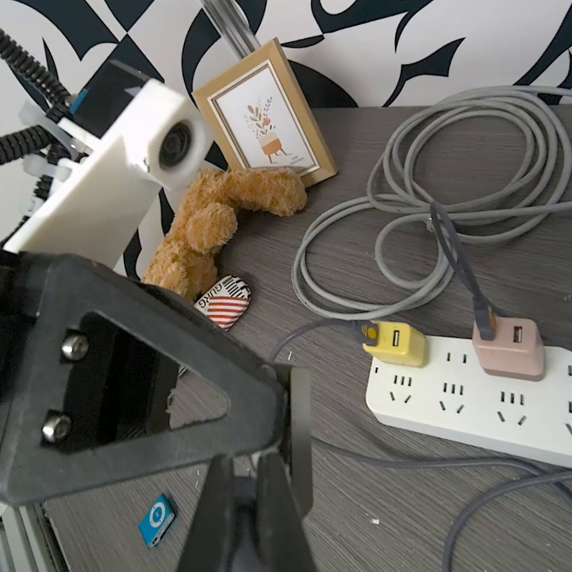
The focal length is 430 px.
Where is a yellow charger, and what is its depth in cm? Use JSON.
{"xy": [399, 345], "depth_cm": 34.8}
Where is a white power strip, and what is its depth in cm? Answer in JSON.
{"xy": [571, 418], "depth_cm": 29.9}
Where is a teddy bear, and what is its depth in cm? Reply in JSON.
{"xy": [235, 189], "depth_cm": 61.8}
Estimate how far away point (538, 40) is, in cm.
46.6
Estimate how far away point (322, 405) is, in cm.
44.2
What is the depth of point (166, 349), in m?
0.122
